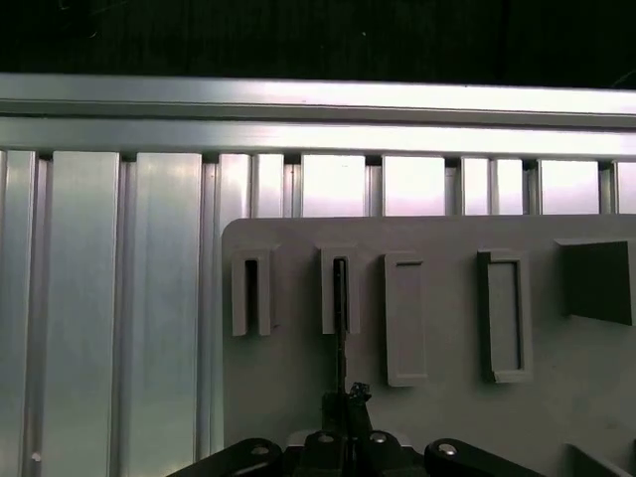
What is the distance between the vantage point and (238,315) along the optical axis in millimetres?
170

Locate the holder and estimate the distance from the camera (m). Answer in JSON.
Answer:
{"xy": [405, 338], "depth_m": 0.173}

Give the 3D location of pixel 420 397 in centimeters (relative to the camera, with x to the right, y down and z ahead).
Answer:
(4.8, 7.1, 18.1)

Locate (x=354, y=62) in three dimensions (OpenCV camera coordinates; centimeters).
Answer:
(9.7, -46.8, 100.9)

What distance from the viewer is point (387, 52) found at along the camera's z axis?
1016 millimetres

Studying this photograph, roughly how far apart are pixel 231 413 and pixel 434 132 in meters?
0.165

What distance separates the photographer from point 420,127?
0.193m

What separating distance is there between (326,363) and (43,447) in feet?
0.448

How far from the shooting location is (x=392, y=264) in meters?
0.176

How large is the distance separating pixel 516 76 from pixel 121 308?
3.791 feet

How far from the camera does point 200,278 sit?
0.185 meters

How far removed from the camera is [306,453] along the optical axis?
105 mm

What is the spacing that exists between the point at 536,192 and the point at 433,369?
0.102 meters

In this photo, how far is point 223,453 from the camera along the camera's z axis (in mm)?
102

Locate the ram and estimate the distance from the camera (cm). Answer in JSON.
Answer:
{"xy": [340, 329], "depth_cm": 16.8}

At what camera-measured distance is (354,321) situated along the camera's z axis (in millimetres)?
166

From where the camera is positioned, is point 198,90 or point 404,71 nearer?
point 198,90

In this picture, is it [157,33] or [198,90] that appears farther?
[157,33]
